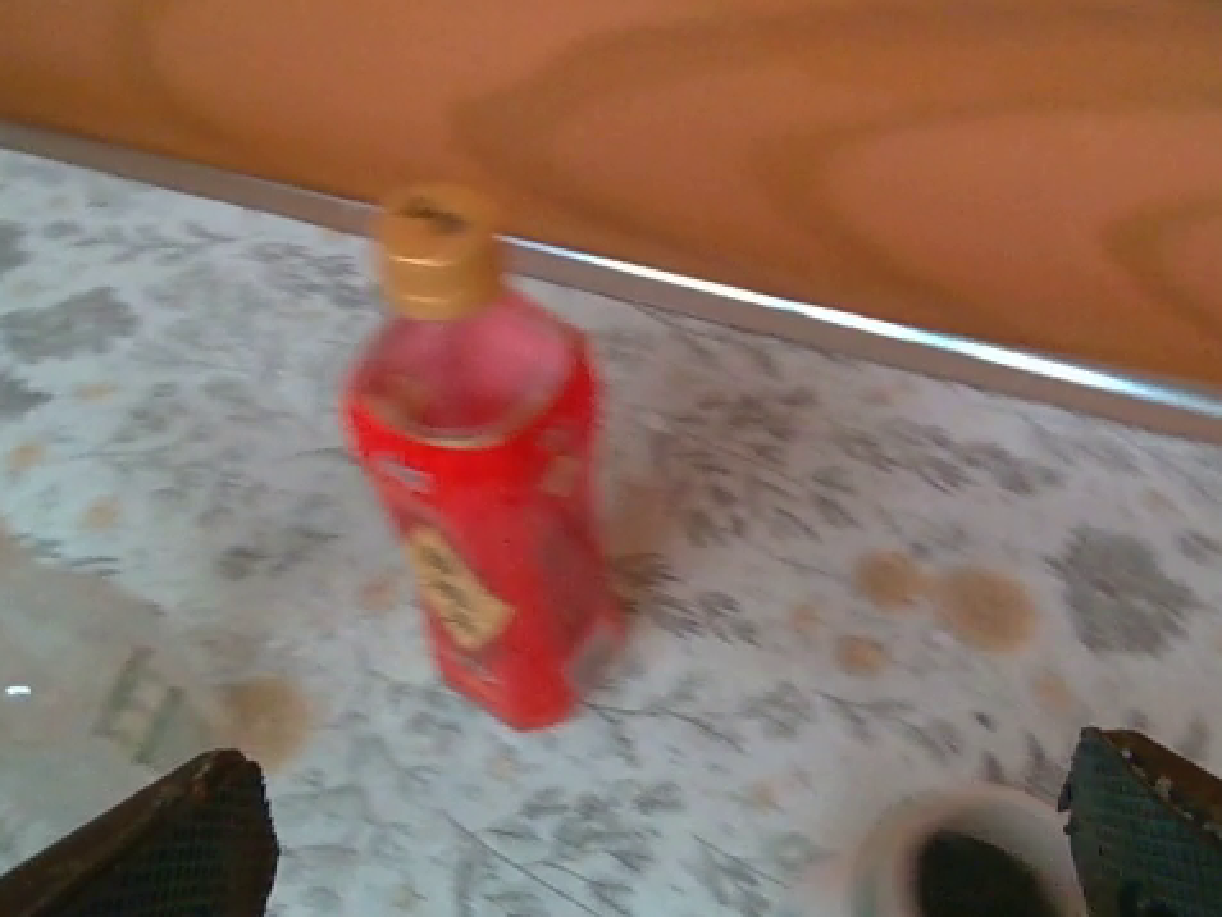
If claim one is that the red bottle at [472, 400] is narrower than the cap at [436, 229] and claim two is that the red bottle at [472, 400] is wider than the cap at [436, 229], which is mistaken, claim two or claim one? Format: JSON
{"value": "claim one"}
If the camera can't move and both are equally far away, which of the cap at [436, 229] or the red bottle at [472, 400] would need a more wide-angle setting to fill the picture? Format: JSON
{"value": "the red bottle"}
